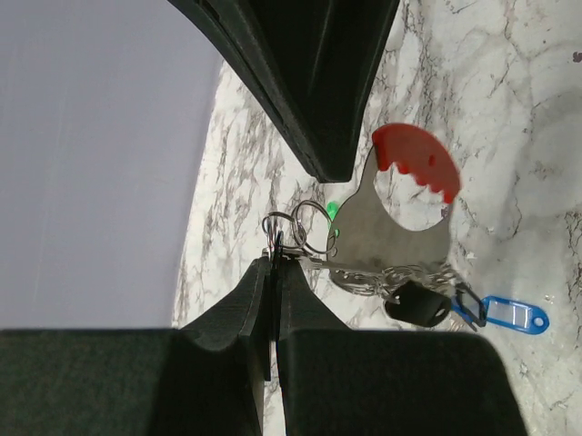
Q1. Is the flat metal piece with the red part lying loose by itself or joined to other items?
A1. It is joined to other items in a bunch with metal rings.

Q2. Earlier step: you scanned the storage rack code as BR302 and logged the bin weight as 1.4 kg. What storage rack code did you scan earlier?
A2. BR302

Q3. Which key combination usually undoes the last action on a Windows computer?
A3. Ctrl+Z

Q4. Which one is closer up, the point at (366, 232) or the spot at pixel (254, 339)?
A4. the spot at pixel (254, 339)

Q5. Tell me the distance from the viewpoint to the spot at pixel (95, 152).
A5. 22.9 inches

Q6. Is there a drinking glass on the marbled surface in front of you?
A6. No, there is no drinking glass in view.

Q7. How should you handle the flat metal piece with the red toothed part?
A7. Gently, keeping clear of its teeth

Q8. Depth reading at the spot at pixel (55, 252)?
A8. 22.8 inches

